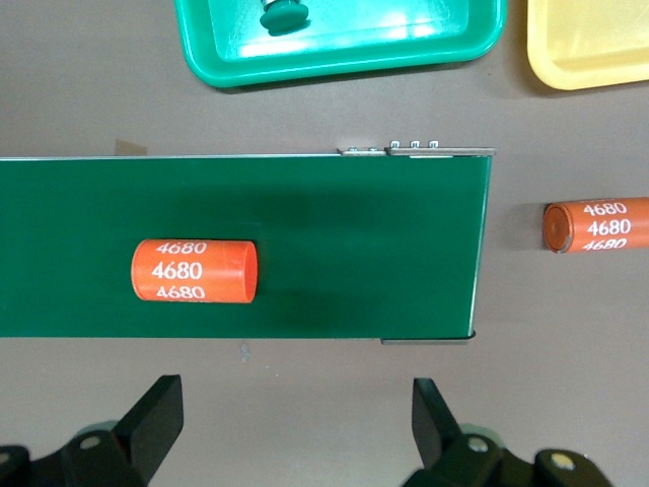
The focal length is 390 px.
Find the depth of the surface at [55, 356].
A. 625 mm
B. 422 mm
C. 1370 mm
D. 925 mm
B
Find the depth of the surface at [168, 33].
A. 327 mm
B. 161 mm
A
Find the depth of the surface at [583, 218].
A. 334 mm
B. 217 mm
A
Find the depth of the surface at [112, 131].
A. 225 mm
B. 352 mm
B
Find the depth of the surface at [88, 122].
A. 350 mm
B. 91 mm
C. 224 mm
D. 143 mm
A
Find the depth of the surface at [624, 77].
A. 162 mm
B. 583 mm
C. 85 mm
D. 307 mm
D
